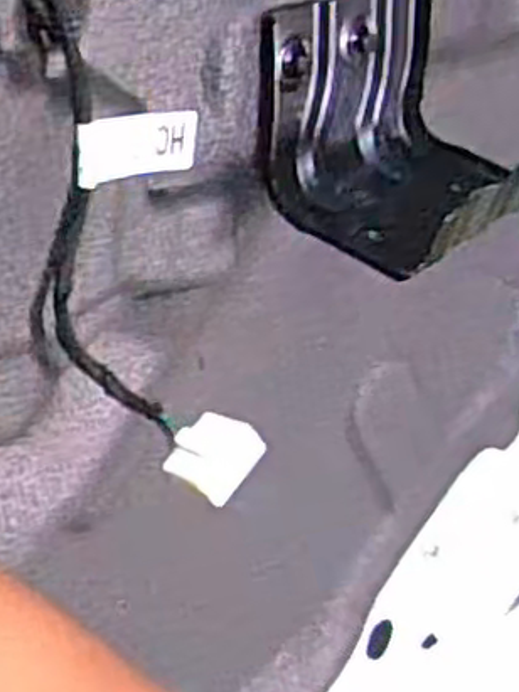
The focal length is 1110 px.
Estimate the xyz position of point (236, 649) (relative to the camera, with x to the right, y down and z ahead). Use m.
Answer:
(-0.013, 0.150, 0.567)

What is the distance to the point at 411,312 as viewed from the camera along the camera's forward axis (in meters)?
0.57

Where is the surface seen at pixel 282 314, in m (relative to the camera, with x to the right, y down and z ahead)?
(0.009, -0.014, 0.490)

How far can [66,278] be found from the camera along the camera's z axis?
35.6cm

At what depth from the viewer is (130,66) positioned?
36.7 centimetres

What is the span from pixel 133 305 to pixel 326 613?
0.27 m

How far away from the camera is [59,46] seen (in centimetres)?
34.0

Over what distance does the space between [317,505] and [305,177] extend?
0.661ft

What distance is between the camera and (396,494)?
24.51 inches

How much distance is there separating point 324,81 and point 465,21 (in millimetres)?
102

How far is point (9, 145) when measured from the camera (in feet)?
1.06

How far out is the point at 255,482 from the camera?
54.5cm

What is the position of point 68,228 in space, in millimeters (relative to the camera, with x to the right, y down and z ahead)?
(-62, -38, 353)

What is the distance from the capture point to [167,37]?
373mm

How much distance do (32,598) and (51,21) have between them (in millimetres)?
173

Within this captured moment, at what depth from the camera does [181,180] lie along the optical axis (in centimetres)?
39.5

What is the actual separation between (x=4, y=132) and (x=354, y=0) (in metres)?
0.17
